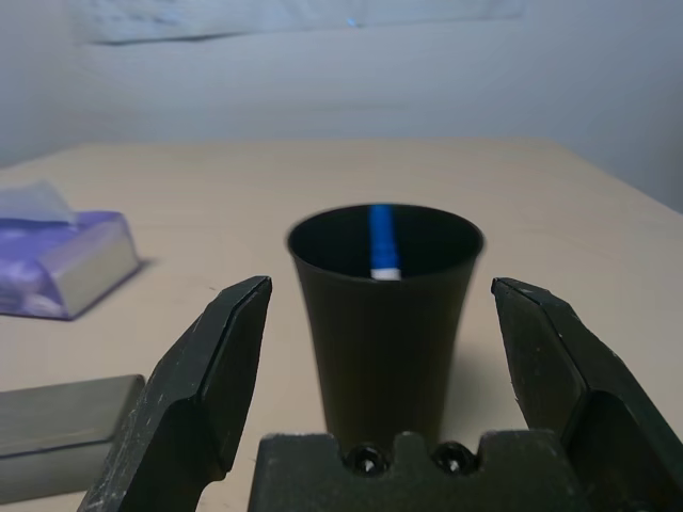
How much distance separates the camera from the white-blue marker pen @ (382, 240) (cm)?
Roughly 21.0 cm from the viewpoint.
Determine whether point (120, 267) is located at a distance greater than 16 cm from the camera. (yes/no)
yes
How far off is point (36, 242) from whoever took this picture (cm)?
33.8 cm.
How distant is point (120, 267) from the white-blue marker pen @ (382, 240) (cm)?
29.4 cm
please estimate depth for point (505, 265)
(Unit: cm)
Somewhere near 39.9 cm.
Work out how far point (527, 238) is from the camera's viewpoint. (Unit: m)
0.454 m from the camera.
